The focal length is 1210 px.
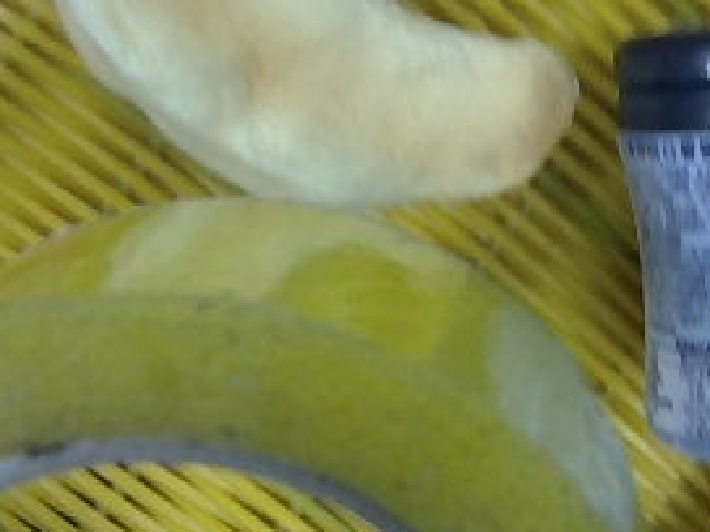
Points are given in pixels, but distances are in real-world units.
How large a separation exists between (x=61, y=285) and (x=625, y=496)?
7.0cm

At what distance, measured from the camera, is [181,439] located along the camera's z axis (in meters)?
0.12

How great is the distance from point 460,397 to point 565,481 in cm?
1.4

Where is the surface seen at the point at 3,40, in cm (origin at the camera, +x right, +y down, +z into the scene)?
(-6.9, -4.5, 25.0)

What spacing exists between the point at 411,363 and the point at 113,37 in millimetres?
105

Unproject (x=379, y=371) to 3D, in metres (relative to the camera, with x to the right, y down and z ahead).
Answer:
(0.003, 0.010, 0.121)

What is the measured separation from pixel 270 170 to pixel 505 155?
4.3 centimetres

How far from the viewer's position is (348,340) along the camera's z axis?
0.396ft

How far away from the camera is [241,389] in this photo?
0.400 ft

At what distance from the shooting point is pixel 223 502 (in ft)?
0.88

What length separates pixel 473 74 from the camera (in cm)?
22.0

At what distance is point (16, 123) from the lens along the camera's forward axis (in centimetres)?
25.3

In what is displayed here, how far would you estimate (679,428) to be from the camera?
22.0cm

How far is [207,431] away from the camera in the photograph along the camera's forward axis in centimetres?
12.3

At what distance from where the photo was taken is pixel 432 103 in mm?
218

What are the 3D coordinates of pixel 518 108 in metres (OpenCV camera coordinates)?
(0.030, -0.029, 0.222)

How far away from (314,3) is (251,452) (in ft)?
0.36
